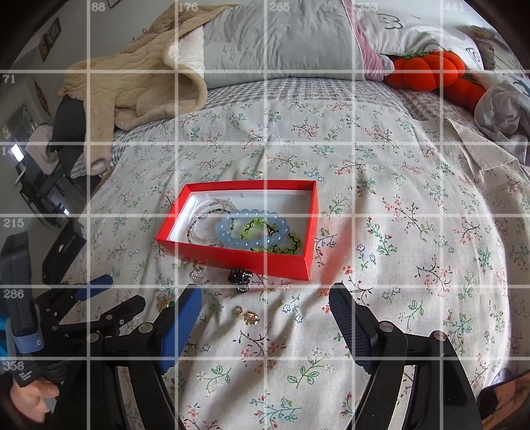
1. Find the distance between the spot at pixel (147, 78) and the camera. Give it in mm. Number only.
627
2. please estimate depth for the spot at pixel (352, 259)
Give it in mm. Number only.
205
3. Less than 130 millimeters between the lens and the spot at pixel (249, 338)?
No.
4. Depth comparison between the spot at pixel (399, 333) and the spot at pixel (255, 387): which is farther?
spot at pixel (255, 387)
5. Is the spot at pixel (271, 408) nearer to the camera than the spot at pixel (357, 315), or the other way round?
spot at pixel (357, 315)
